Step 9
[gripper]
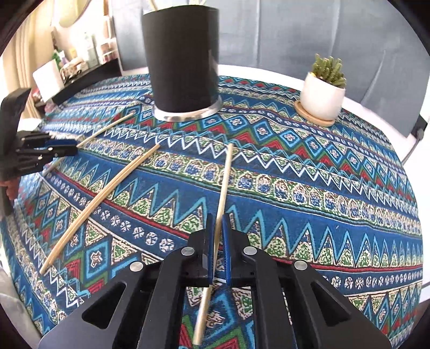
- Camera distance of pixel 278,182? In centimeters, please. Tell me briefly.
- 15.6 centimeters from the camera.
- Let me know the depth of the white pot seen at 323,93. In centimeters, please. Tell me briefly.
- Estimated at 19.0 centimeters.
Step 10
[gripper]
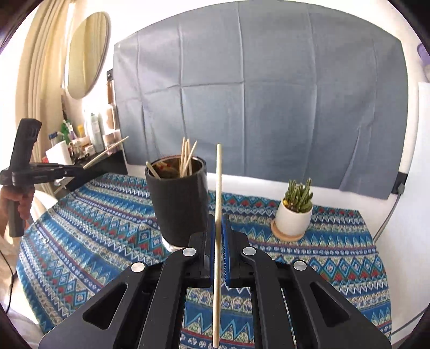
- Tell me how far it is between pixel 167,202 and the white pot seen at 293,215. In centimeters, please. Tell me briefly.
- approx 22.9 centimeters
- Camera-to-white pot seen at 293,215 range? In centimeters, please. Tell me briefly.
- Estimated at 28.5 centimeters.
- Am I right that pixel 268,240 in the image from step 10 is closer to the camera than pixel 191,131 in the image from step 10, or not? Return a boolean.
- True
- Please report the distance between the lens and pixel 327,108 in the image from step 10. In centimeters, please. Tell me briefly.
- About 35.3 centimeters.
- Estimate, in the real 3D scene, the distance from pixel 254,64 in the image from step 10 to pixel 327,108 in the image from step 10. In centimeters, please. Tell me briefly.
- It's about 24.1 centimeters.
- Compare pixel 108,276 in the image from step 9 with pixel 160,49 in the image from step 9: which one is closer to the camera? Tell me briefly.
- Pixel 108,276 in the image from step 9.
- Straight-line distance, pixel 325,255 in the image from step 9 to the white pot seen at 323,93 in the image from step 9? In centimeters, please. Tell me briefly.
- ~22.6 centimeters
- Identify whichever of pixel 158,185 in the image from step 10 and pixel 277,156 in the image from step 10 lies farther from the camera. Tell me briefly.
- Pixel 277,156 in the image from step 10 is further away.
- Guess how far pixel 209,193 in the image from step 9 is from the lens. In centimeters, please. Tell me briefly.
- It's about 14.9 centimeters away.
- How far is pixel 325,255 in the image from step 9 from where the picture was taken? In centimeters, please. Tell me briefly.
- I'd say 10.7 centimeters.
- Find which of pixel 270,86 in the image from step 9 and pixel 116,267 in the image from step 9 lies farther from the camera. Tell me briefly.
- Pixel 270,86 in the image from step 9 is further.
